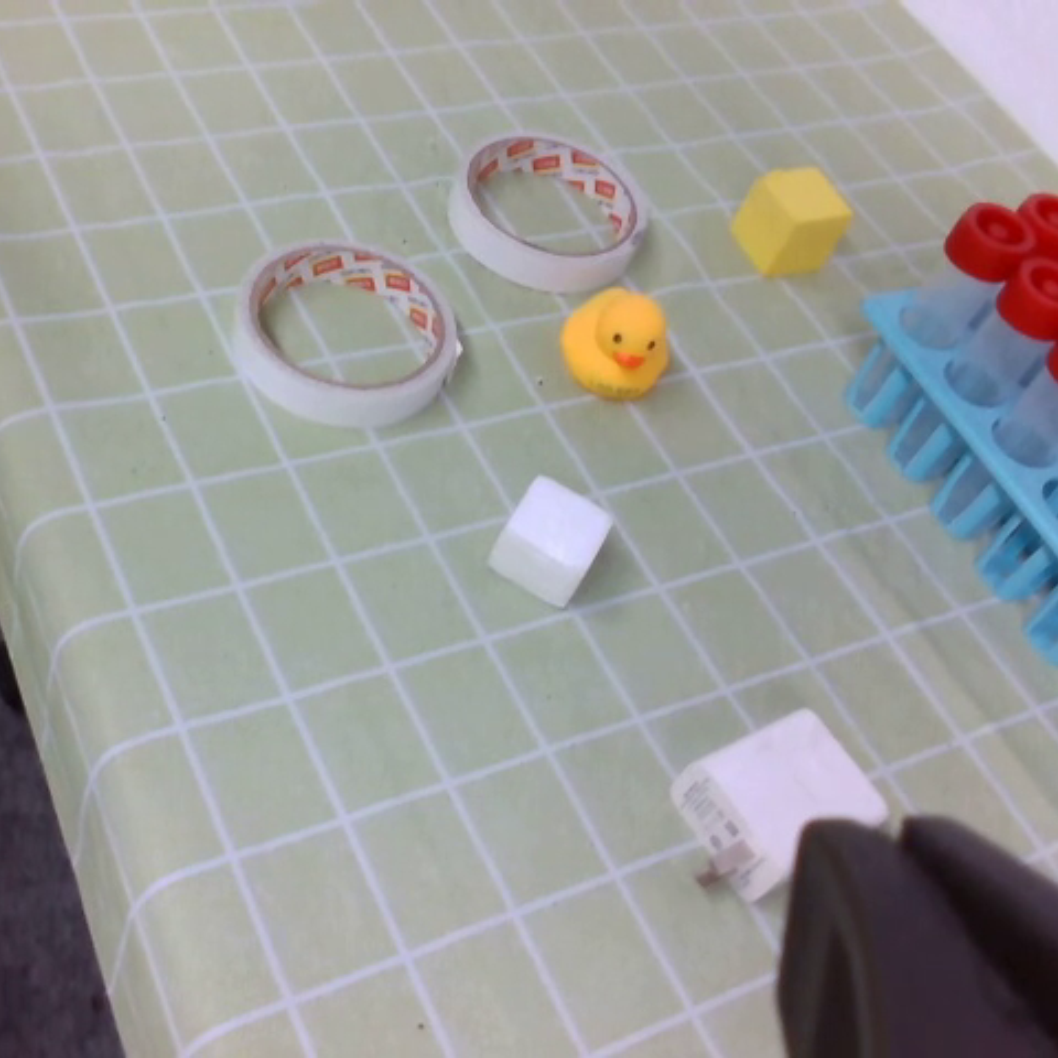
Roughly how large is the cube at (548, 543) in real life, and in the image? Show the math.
Physical size ≈ 4.1 cm
Endpoints: (522, 588), (578, 495)
Size in pixels = √((578 − 522)² + (588 − 495)²) = 109 px
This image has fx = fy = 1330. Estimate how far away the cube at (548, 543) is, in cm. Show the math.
Depth = focal length × physical size / size in pixels = 1330 × 4.1 / 109 = 50.0 cm
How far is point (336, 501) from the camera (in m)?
0.524
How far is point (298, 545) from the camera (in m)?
0.508
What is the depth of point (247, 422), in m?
0.540
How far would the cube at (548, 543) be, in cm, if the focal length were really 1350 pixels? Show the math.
Depth = focal length × physical size / size in pixels = 1350 × 4.1 / 109 = 50.8 cm
